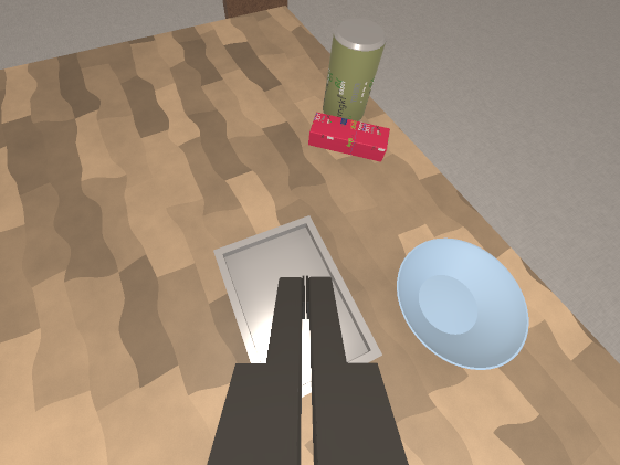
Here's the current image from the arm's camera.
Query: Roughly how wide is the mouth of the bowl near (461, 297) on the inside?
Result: Around 13 centimeters.
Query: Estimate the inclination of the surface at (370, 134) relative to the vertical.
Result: Around 90°.
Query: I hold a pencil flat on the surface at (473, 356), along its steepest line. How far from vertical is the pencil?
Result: Around 49°.
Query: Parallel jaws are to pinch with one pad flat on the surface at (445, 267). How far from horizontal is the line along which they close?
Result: Around 55°.
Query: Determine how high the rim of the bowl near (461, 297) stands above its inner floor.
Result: Around 3 centimeters.
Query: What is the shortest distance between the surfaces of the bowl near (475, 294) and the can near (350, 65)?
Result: Around 22 centimeters.
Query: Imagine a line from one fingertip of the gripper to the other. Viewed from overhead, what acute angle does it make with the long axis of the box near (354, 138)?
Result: Around 15°.
